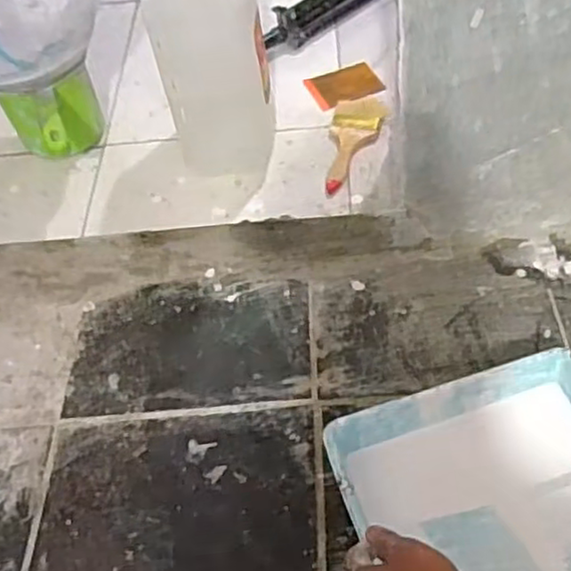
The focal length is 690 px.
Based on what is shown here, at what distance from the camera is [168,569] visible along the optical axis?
27.36 inches

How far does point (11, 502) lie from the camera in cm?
77.5

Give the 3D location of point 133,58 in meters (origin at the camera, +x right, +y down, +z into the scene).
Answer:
(-0.243, -0.367, 1.156)

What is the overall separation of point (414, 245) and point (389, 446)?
0.32 m

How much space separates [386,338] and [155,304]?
30.8 cm

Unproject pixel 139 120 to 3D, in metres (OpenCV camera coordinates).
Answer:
(-0.216, -0.245, 1.061)

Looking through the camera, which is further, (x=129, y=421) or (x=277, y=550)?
(x=129, y=421)

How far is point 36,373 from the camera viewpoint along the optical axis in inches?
34.47

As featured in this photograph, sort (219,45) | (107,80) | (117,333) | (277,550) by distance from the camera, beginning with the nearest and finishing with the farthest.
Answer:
(277,550) < (219,45) < (117,333) < (107,80)

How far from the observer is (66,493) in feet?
2.53

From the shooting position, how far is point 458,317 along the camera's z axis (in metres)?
0.85

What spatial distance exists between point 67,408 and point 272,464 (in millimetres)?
264

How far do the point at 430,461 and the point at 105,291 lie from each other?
49.6cm

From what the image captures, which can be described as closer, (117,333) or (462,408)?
(462,408)

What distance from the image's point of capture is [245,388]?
2.708 ft

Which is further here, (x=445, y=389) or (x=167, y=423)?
(x=167, y=423)

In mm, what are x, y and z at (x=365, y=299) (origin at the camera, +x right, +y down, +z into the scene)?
(105, 18, 886)

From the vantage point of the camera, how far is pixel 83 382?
85.9cm

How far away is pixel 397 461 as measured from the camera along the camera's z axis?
2.265 feet

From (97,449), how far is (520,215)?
59.6 centimetres

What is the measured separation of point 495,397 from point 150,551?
0.39m

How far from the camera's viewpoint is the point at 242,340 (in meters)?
0.87

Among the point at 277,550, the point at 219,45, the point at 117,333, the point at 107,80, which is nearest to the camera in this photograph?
the point at 277,550
